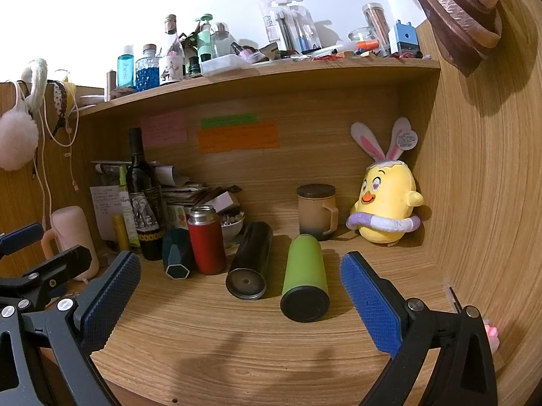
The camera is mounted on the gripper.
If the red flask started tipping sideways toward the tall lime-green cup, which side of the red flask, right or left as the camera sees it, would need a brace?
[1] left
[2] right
[2]
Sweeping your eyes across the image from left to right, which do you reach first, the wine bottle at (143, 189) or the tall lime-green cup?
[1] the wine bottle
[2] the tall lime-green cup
[1]
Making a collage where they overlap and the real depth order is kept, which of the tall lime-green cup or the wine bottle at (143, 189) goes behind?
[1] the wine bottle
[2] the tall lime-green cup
[1]
